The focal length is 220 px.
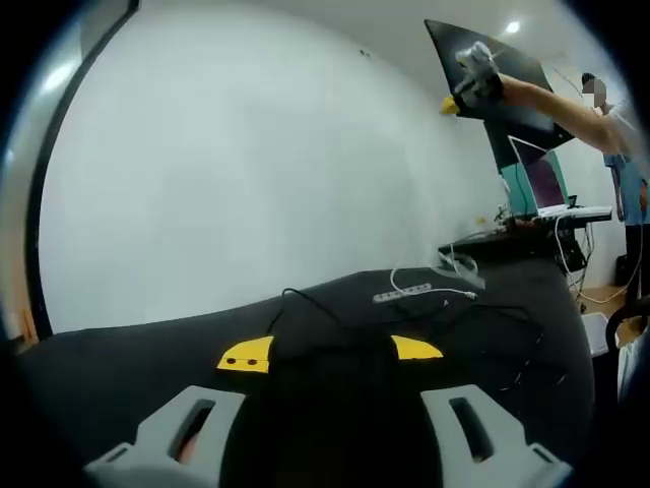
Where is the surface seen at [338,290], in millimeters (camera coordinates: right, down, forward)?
(21, 122, 572)

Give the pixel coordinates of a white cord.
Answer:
(450, 290)

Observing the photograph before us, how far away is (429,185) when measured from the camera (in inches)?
51.82

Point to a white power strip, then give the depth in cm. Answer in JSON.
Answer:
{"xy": [408, 292], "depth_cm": 42.0}

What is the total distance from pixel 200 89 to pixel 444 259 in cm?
159.9

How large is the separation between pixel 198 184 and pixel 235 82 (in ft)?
1.481

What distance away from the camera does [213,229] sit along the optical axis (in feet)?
1.772

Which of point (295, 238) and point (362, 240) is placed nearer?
point (295, 238)

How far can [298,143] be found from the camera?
73.6 cm

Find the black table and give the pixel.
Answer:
(151, 376)

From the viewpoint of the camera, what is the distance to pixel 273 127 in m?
0.681

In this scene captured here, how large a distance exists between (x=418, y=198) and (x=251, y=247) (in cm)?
101.7

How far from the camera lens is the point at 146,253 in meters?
0.412

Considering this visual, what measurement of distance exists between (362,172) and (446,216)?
35.51 inches

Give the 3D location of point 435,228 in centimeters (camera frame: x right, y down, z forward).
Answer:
(69.0, -11.0, 130.5)

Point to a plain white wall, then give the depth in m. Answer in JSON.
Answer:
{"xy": [254, 173], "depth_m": 0.628}

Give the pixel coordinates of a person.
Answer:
(625, 151)

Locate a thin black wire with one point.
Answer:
(312, 299)

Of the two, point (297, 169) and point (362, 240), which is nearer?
point (297, 169)

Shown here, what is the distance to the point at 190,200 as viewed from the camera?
1.642 ft

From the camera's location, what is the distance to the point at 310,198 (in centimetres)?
74.8

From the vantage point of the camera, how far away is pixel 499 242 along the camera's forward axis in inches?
39.53

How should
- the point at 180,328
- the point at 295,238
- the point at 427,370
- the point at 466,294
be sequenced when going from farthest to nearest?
the point at 295,238, the point at 180,328, the point at 466,294, the point at 427,370
